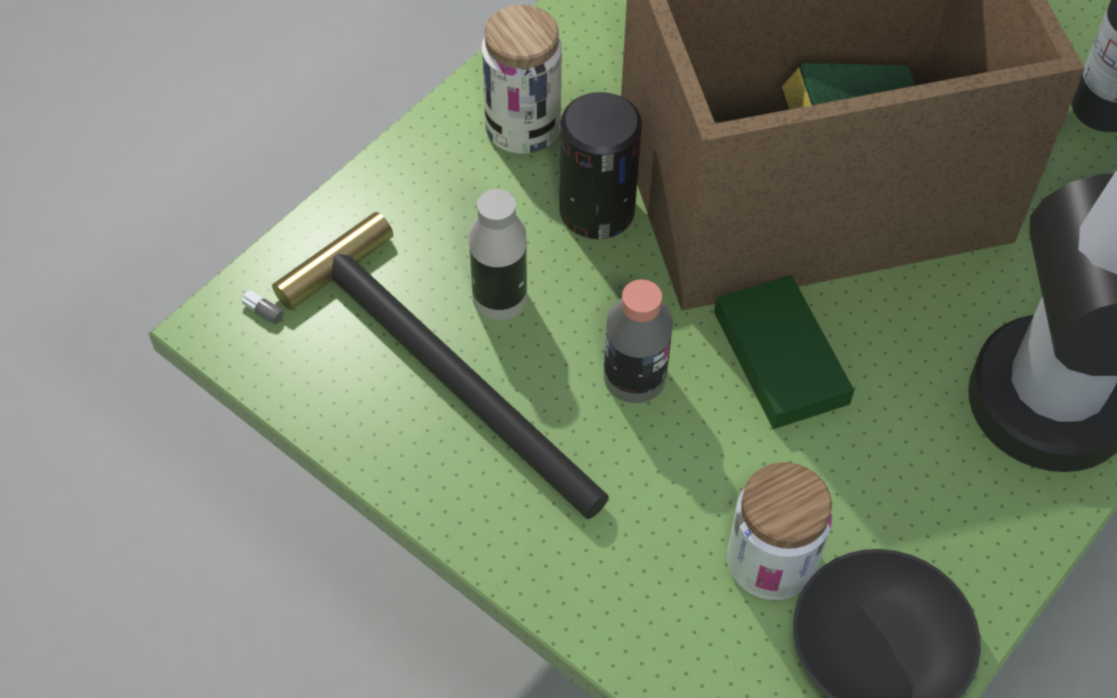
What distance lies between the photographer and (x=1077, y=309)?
115.3cm

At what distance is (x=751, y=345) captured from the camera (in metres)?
1.350

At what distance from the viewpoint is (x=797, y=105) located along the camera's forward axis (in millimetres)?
1376

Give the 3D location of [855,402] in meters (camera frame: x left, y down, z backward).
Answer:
(-0.240, 0.043, -1.350)

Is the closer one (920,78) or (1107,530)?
(920,78)

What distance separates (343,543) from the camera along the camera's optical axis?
196.0 cm

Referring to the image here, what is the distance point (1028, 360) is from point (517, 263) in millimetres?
404

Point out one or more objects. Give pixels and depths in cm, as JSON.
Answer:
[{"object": "jar", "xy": [522, 78], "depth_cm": 139.8}, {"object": "can", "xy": [599, 164], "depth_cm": 134.6}]

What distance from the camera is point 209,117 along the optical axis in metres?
2.312

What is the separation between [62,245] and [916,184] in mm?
1274

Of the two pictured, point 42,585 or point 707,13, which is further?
point 42,585

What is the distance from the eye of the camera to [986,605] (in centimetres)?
125.4

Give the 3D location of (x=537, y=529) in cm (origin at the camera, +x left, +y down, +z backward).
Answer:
(1.6, 13.9, -128.5)

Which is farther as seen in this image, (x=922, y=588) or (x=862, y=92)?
(x=862, y=92)

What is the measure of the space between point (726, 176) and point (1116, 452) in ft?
1.263

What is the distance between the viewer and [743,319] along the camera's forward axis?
136.4cm

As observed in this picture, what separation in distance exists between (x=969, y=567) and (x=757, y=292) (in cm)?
28.2

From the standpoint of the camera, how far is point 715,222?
1.302 meters
